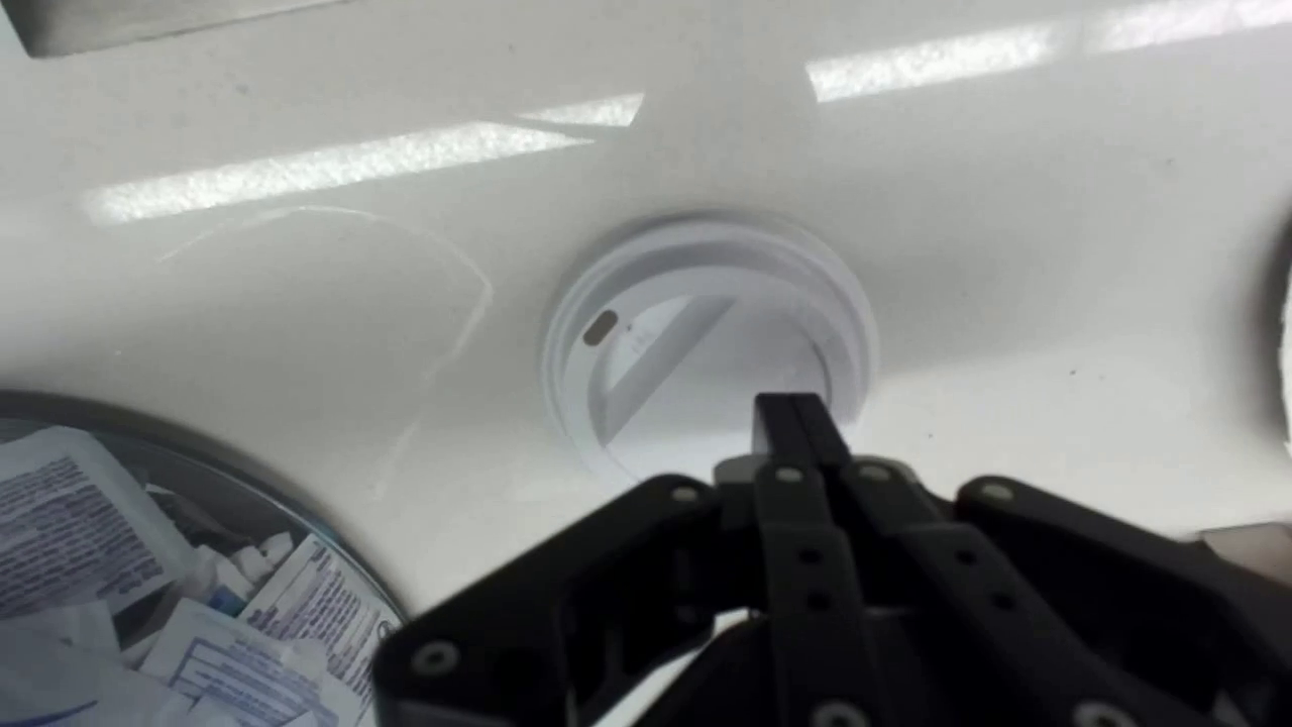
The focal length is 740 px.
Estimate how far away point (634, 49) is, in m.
0.165
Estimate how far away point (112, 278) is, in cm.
19.5
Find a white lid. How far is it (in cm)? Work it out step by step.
Position in the image: (715, 314)
Edge pixels: (546, 398), (860, 287)
Apparent span = sqrt((860 - 546)^2 + (398 - 287)^2) = 333 px
Real span: about 9.0 cm
Depth = focal length * real span / apparent span = 740 * 9.0 / 333 = 20.0 cm
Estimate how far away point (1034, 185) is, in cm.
17.7
